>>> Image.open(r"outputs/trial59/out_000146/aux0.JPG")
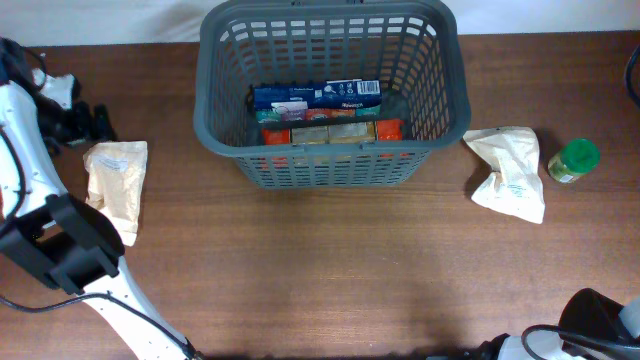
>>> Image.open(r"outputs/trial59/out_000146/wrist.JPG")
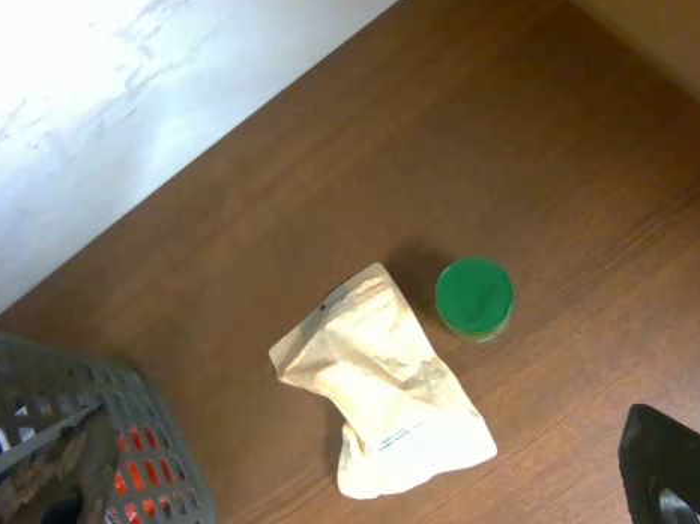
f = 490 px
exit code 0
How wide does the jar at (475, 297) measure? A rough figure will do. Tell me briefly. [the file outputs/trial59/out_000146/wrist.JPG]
I'd put it at 6 cm.

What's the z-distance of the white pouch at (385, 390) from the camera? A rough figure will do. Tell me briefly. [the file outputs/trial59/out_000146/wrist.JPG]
The white pouch at (385, 390) sits about 45 cm away.

